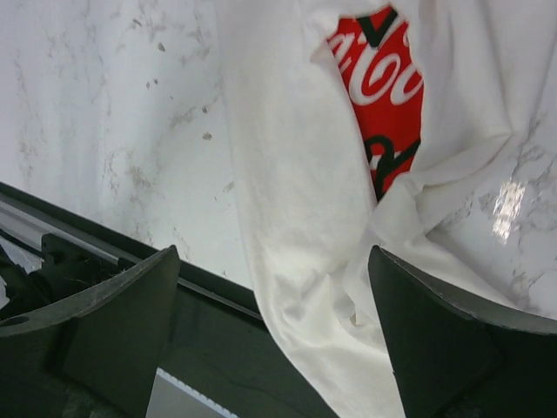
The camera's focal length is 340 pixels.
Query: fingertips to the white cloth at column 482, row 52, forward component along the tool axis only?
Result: Around 14.2cm to go.
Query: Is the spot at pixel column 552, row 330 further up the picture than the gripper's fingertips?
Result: No.
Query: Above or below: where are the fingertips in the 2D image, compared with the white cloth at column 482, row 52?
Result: The fingertips appear below the white cloth at column 482, row 52 in the 2D image.
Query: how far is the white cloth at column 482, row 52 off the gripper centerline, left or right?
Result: Just about 13.9cm right.
